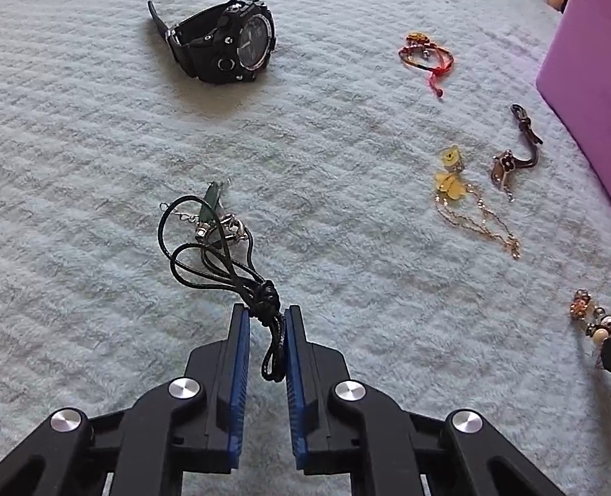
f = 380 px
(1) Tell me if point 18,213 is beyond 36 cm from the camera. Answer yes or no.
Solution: No
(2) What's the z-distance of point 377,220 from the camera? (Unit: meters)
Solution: 0.186 m
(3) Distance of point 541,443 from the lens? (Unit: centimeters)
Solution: 13.9 cm
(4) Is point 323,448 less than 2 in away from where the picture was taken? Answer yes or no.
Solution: No
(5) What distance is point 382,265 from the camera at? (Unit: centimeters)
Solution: 17.4 cm
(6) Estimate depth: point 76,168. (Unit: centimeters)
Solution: 16.7 cm
